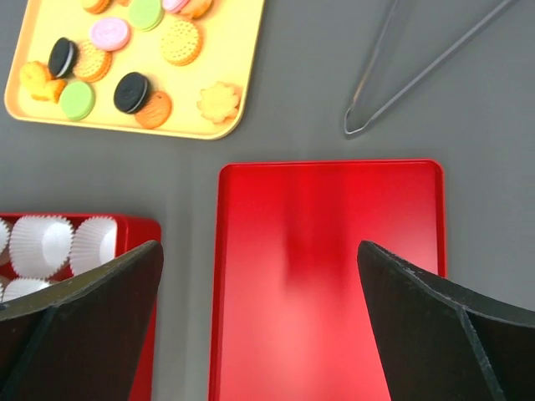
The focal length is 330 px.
Pretend the robot grabs the red lid at pixel (334, 251) and brings it to the yellow tray at pixel (242, 50). Does the gripper carry it left or right in the frame?
left
Up or down: where is the red lid at pixel (334, 251) in the image relative to the yellow tray at pixel (242, 50)?
down
